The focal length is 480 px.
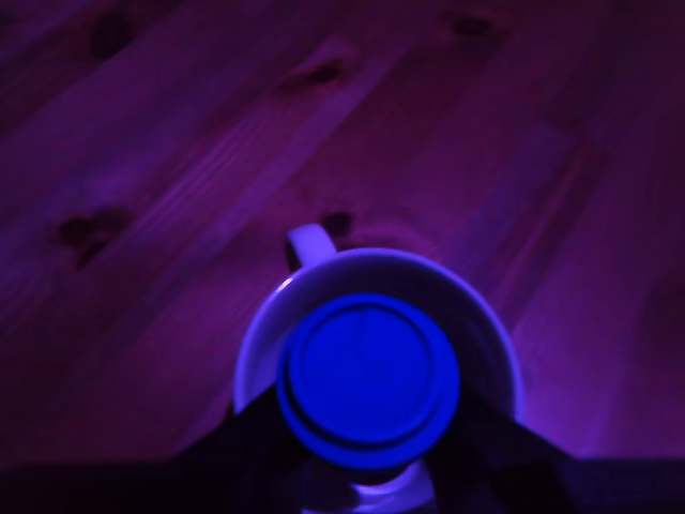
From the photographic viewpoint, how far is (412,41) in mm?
314

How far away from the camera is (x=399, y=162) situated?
0.27 meters

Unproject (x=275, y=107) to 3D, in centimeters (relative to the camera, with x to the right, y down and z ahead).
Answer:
(-4.1, -9.0, 28.4)

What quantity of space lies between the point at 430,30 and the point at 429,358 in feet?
0.95

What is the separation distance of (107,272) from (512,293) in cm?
19.7

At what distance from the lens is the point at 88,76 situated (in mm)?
287

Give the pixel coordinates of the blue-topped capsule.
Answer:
(366,382)

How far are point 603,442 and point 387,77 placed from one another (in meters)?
0.23

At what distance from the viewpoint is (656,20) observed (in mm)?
336

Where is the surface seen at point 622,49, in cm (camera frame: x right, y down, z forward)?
(18.3, -14.0, 32.0)

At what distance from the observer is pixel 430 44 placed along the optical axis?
31.3 cm

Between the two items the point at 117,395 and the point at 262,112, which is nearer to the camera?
the point at 117,395

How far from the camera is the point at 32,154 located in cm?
26.1

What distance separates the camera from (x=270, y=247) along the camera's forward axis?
0.24 m

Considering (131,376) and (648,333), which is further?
(648,333)

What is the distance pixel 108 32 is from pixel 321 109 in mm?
145

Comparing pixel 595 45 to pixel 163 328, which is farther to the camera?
pixel 595 45

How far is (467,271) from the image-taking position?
0.799 ft
